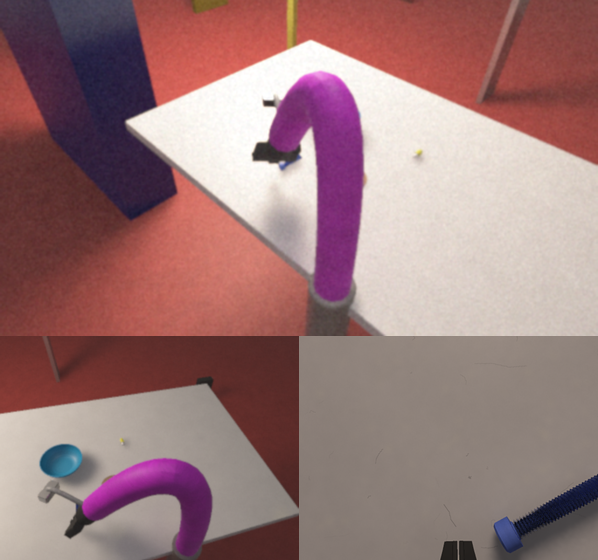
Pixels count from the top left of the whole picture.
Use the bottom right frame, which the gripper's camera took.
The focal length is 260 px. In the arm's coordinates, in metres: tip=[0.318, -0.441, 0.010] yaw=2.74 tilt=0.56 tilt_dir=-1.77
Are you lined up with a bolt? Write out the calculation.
Bolt: at (551, 511)
Where the gripper would land: (462, 530)
Offset right in the picture ≈ 0.050 m
Offset up in the picture ≈ 0.015 m
Picture right, in the arm's axes = (cos(yaw), sin(yaw)) = (cos(2.74), sin(2.74)) = (-0.920, 0.391)
Picture up, in the arm's axes = (-sin(yaw), cos(yaw)) = (-0.391, -0.920)
Move = offset right × picture right + offset up × picture up = 0.050 × (-0.920, 0.391) + 0.015 × (-0.391, -0.920) = (-0.052, 0.006) m
New position = tip + move = (0.318, -0.441) + (-0.052, 0.006) = (0.266, -0.435) m
Length of the move = √((-0.052)² + 0.006²) = 0.052 m
Lined up (within 0.02 m)? 0.052 ≥ 0.02, so no
